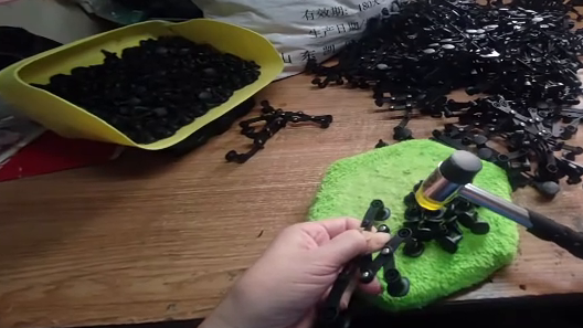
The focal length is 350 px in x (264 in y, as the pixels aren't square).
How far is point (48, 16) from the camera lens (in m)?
0.726

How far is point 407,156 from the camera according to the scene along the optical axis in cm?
36.2

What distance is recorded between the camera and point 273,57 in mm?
519

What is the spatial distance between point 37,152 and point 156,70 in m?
0.194

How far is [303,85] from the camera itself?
568mm

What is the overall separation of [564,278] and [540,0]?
631 millimetres

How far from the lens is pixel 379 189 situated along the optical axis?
0.348 m

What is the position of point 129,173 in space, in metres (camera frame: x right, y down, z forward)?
(-0.179, 0.005, 0.528)

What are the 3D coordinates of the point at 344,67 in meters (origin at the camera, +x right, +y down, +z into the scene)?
(0.075, -0.199, 0.546)

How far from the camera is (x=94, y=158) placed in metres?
0.566

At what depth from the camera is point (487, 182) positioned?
30.6 cm

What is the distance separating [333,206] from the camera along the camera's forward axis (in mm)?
352

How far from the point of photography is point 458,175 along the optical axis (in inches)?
8.18

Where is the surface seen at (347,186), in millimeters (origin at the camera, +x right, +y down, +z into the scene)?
(54, 31, 363)

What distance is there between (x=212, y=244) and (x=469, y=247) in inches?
9.48
